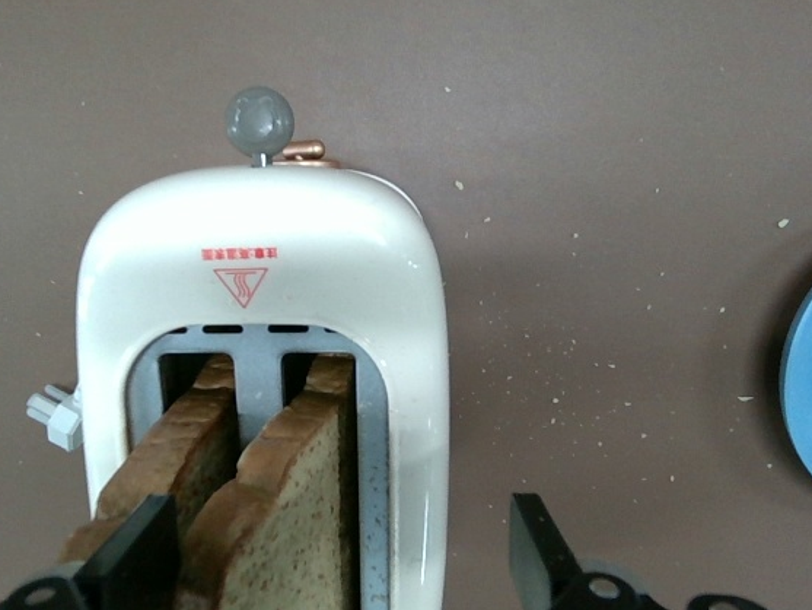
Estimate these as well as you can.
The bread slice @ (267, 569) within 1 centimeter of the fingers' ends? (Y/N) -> N.
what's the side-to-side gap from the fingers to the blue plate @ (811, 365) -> Measured sideways from the fingers, the position of the blue plate @ (811, 365) is 27.1 centimeters right.
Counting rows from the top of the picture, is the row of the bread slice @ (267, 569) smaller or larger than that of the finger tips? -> The row number is larger for the bread slice @ (267, 569).
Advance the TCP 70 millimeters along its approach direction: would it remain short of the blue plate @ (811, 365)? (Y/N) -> Y.
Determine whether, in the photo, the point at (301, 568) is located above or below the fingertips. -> In the photo, the point at (301, 568) is below the fingertips.
